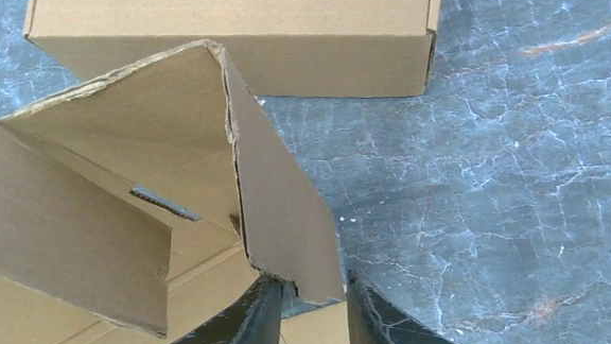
Of left or right, which half of the picture lacks the part of the cardboard seen at x=171, y=130?
=> right
Reading the photo right to left like a line of Arabic text, do you come to the cardboard seen at x=171, y=130 before or after the photo's centre?
=> after
